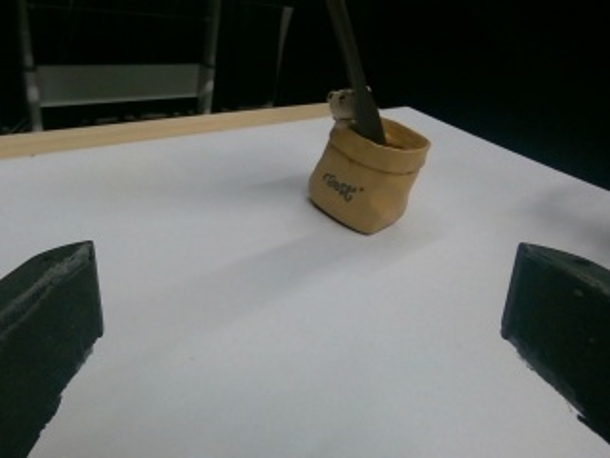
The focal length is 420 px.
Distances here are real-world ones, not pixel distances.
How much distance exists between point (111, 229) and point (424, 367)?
0.23 meters

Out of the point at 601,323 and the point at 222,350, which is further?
the point at 222,350

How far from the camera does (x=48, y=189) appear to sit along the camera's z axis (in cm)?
30.6

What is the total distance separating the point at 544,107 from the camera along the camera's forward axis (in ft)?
4.09

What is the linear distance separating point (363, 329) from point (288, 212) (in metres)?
0.13

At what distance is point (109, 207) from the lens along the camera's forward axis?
1.002 ft

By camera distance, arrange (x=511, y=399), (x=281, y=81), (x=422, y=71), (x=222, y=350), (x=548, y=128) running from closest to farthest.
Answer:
(x=222, y=350)
(x=511, y=399)
(x=548, y=128)
(x=422, y=71)
(x=281, y=81)

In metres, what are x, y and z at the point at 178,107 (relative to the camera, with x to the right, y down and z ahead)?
(-0.699, -0.666, 2.214)

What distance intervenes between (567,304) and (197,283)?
0.22m

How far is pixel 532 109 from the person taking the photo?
127.0cm

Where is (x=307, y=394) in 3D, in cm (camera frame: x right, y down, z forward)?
(0.1, 8.5, 21.4)

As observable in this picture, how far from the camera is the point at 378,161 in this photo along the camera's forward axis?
0.32 m

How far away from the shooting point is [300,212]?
0.36 meters

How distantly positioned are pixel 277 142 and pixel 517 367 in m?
0.33

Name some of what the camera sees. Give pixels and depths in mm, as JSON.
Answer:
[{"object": "pouch", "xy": [366, 176], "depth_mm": 323}]

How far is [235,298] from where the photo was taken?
0.26m

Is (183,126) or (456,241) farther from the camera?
(183,126)

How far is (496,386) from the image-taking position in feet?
0.82
